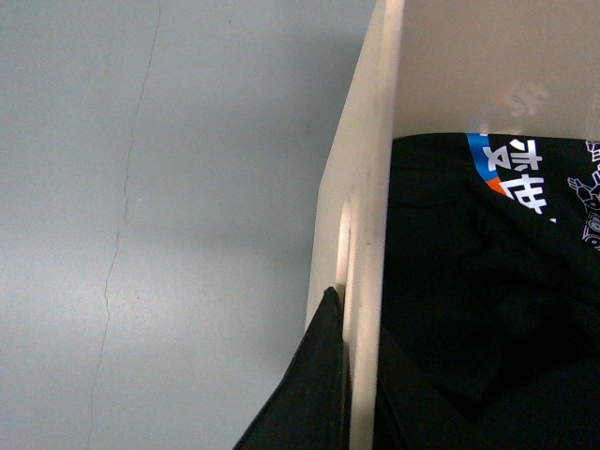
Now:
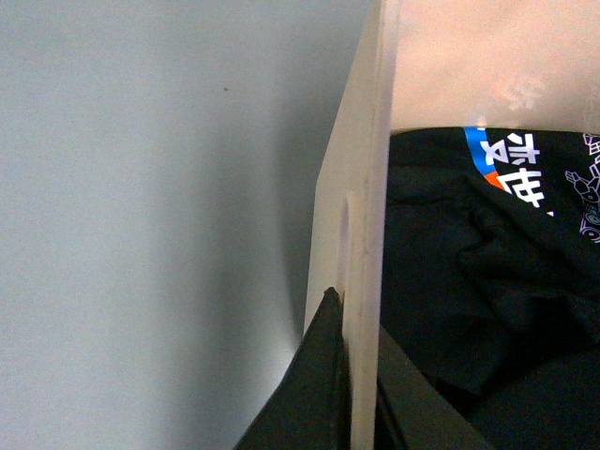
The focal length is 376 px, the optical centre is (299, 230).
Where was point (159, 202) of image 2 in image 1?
[149, 182]
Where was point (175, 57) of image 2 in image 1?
[167, 22]
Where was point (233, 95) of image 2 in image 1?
[231, 64]
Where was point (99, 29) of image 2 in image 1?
out of view
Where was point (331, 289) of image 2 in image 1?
on the gripper
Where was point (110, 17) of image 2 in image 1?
out of view
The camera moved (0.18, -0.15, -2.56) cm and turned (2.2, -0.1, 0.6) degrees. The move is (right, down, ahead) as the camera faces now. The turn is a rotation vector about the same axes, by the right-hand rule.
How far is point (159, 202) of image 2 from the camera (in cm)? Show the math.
In image 1: (149, 182)
Lens distortion: small
Without the rotation = (149, 182) rotated by (-2.2, 0.1, -0.6) degrees = (150, 198)
Parallax in x = 150 - 159 = -9 px, too small to triangulate
Estimated depth ~ 32.8 cm
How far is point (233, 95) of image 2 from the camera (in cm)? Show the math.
In image 1: (231, 64)
Lens distortion: small
Without the rotation = (231, 64) rotated by (-2.2, 0.1, -0.6) degrees = (231, 82)
Parallax in y = 82 - 95 = -13 px
Pixels from centre = 82 - 230 = -148 px
Depth = (focal length * move down - pixels from centre * move ahead) / parallax = (376 * (-0.15) - (-148) * (-2.56)) / (-13) = (-56.4 - 378.88) / (-13) = -435.28 / (-13) = 33.5 cm
